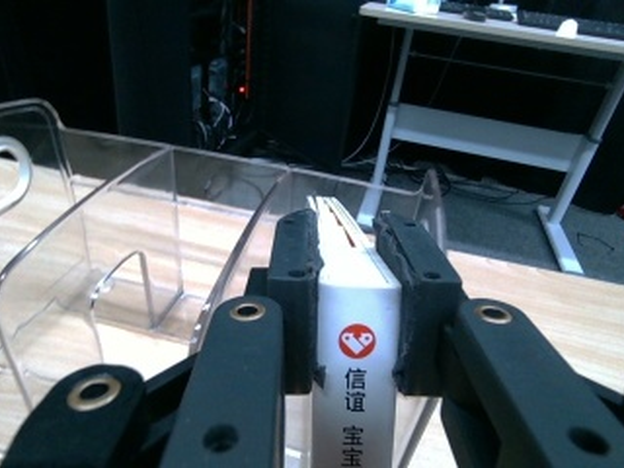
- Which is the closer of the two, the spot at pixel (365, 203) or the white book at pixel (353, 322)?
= white book at pixel (353, 322)
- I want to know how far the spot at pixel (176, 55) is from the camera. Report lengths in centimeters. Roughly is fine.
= 119
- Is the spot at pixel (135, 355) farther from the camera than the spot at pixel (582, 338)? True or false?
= False.
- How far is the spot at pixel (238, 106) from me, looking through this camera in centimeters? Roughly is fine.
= 173
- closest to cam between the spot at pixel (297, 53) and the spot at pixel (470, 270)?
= spot at pixel (470, 270)
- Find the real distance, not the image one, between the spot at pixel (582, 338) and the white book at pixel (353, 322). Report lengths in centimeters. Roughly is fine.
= 33
